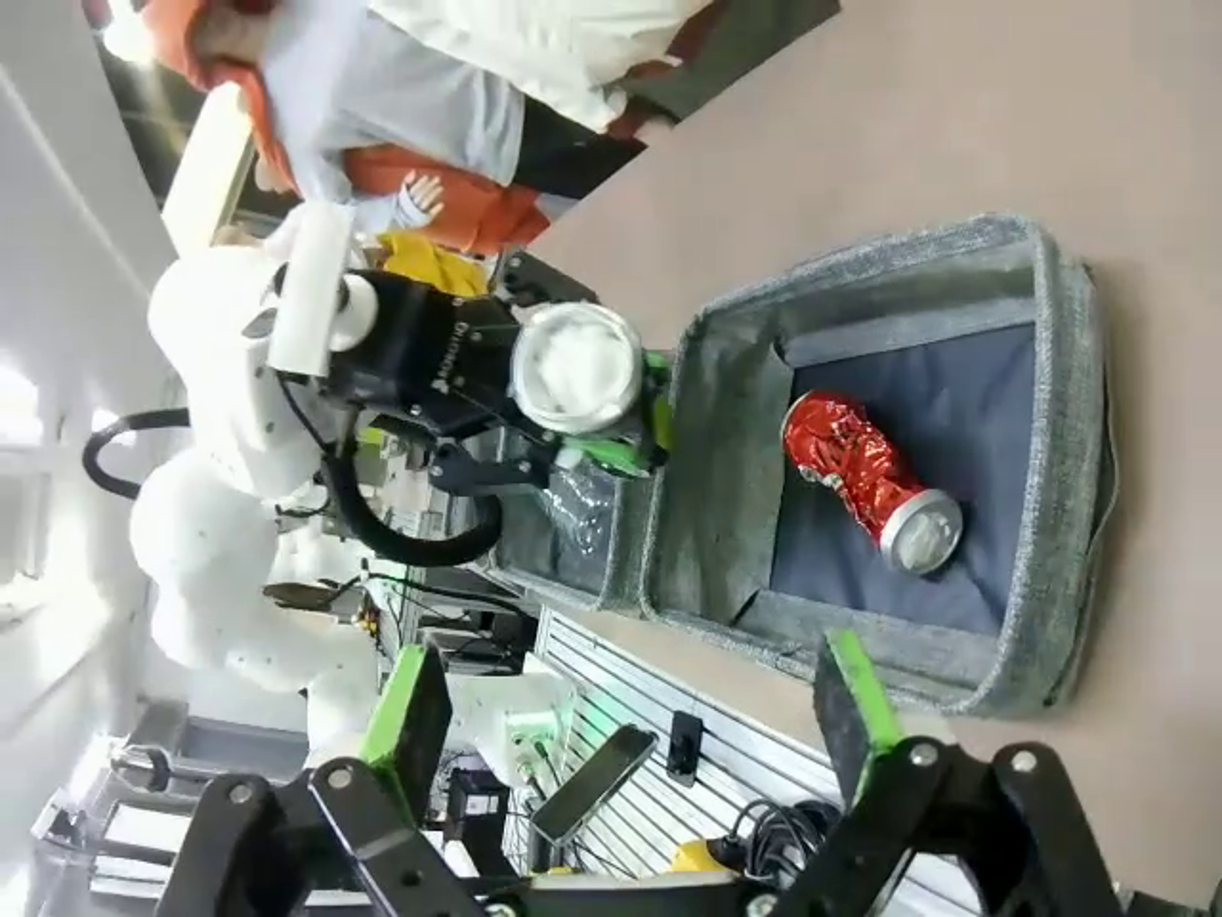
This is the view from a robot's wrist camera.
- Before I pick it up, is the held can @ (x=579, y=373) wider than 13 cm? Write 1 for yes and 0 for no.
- 0
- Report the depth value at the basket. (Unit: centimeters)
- 24.2 cm.
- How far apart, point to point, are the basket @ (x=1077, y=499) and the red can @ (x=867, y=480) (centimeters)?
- 13.1 cm.
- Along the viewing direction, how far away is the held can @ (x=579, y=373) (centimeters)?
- 27.8 cm.
